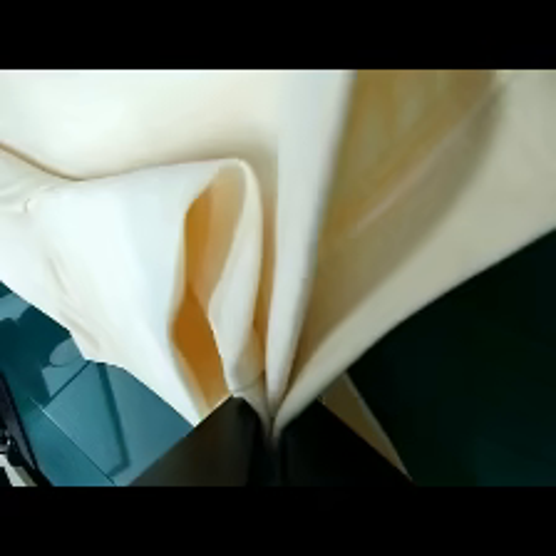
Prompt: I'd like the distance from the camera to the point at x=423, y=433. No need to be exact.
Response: Looks like 22 centimeters.

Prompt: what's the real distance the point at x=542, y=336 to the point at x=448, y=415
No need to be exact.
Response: About 5 centimeters, straight-line.

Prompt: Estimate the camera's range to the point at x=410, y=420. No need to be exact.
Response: Roughly 22 centimeters.

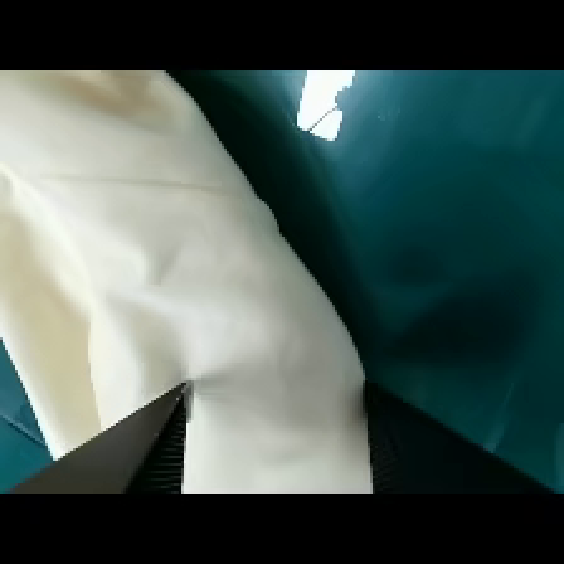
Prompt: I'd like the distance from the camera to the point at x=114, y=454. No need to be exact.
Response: Looks like 12 centimeters.

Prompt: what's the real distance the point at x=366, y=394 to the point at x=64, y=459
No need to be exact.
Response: About 9 centimeters, straight-line.

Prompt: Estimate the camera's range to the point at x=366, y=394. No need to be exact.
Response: Roughly 17 centimeters.

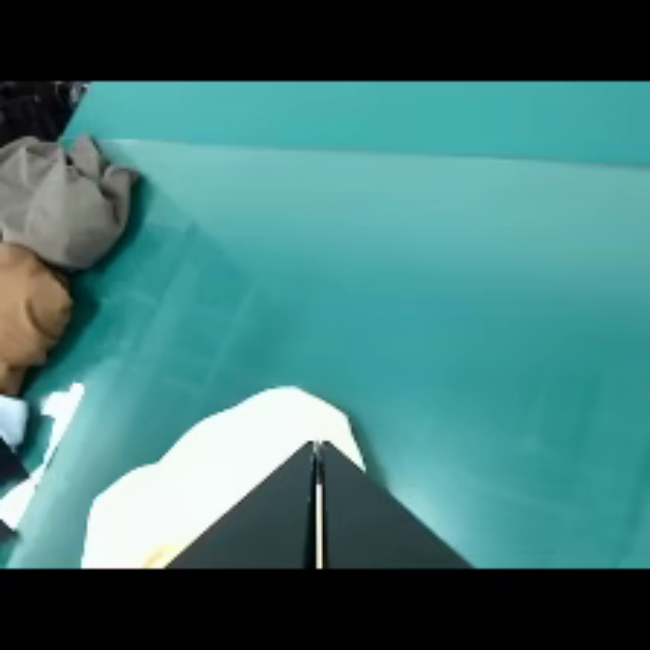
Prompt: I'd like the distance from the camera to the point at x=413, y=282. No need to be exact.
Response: Looks like 65 centimeters.

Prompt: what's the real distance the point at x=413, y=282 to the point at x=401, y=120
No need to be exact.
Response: About 21 centimeters, straight-line.

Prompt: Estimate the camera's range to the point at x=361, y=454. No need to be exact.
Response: Roughly 60 centimeters.

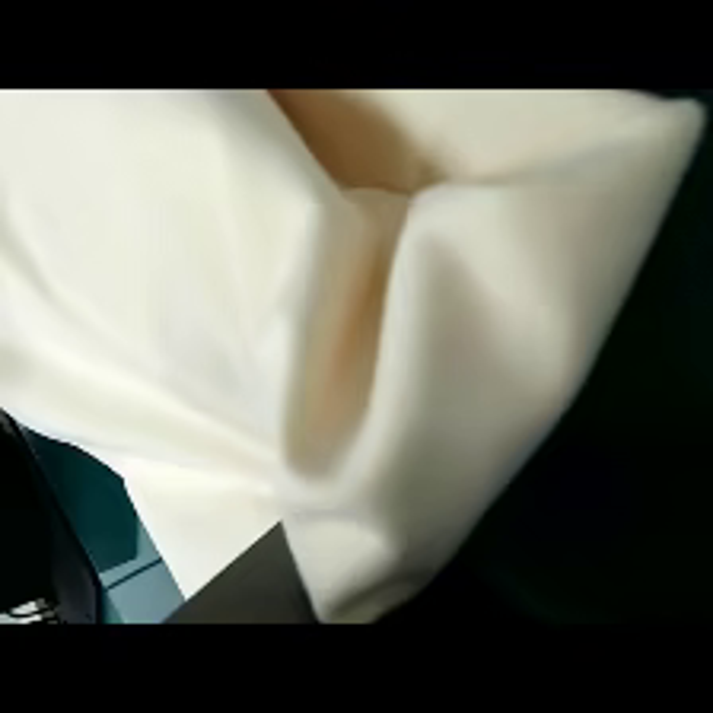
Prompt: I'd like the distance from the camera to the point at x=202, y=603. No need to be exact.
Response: Looks like 11 centimeters.

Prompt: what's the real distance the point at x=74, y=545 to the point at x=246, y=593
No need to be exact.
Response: About 45 centimeters, straight-line.

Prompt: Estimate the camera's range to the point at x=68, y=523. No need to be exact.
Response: Roughly 53 centimeters.

